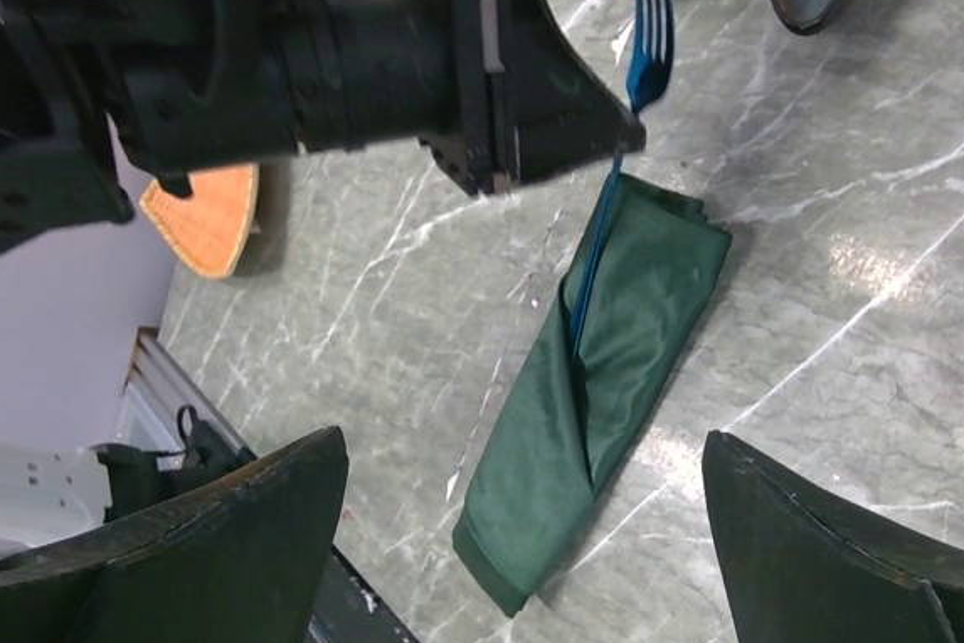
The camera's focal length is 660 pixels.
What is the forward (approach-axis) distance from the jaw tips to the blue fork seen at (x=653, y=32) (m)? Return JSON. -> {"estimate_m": 0.214}
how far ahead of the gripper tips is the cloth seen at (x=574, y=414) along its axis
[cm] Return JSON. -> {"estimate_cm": 13.8}
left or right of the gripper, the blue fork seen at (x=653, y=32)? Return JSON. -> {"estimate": "right"}
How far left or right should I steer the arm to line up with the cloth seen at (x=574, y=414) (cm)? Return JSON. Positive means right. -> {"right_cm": 2.1}
